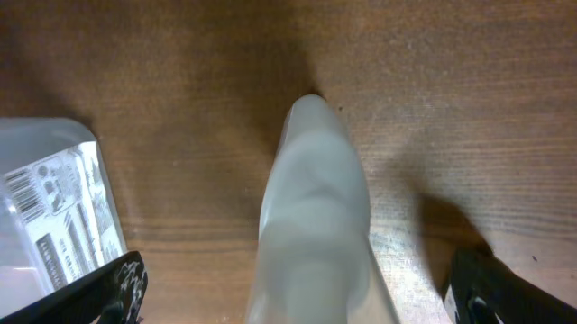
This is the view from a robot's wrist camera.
(1) depth check: the spot at (x=216, y=208) beyond the barcode label at (x=54, y=211)? Reply YES or NO.
Solution: YES
(2) Guess how far the spot at (x=346, y=51) is from the lens. Round it. Don't use digits.
Solution: sixteen centimetres
(3) Is the spot at (x=362, y=88) out past 40 centimetres from the camera? Reply YES or NO.
Solution: NO
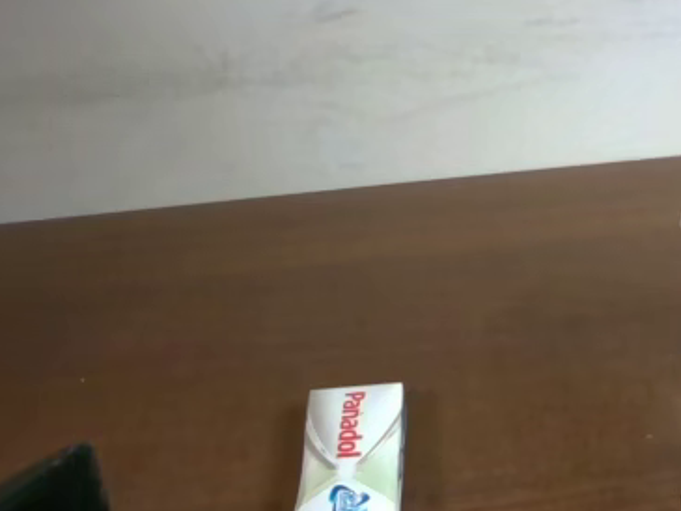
(4) depth check: the box at (x=347, y=493) beyond the spot at (x=327, y=122)? Reply YES or NO.
Solution: NO
(5) Guess how far the spot at (x=301, y=206) is from the lens. Round it. Don't use digits.
Solution: sixty-one centimetres
(6) Is the spot at (x=200, y=435) out past 15 centimetres from the camera? Reply YES or NO.
Solution: YES
